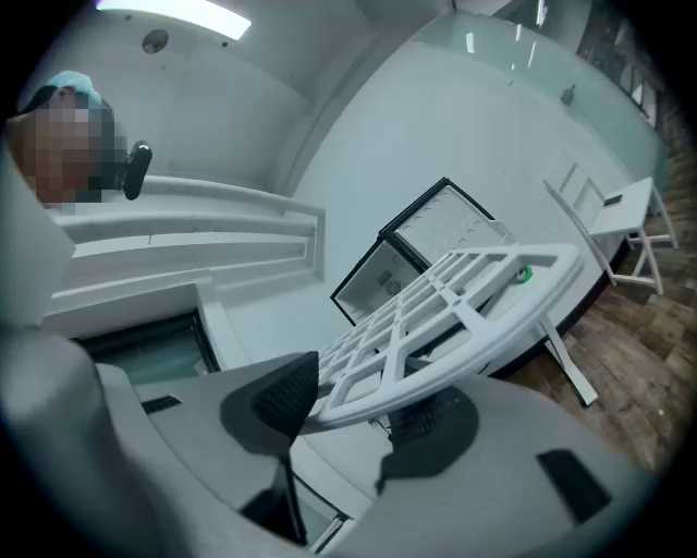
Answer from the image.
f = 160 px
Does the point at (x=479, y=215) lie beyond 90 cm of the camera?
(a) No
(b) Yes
(a) No
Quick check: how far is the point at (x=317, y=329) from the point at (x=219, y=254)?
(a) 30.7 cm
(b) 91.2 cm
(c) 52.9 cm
(b) 91.2 cm
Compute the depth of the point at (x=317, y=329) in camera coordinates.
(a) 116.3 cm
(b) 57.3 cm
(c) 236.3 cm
(a) 116.3 cm
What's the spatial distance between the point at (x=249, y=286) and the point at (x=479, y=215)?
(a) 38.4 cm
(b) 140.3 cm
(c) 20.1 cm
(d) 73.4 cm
(b) 140.3 cm
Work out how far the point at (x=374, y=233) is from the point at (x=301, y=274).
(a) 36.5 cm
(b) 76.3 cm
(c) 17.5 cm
(b) 76.3 cm
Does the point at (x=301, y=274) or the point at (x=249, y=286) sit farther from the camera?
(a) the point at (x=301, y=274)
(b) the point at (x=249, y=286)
(a) the point at (x=301, y=274)
